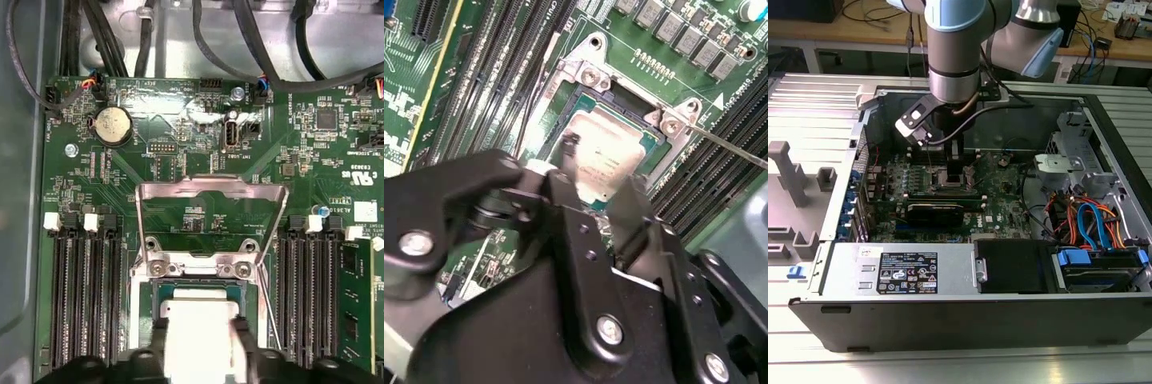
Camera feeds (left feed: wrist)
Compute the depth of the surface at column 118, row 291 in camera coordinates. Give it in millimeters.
roughly 171 mm
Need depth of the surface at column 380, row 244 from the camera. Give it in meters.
roughly 0.18 m
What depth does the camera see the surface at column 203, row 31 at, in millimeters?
roughly 202 mm
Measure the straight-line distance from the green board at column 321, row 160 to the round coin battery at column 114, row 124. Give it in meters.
roughly 0.12 m
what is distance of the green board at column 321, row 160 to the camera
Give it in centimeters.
roughly 19 cm
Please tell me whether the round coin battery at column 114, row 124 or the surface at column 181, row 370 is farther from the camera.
the round coin battery at column 114, row 124
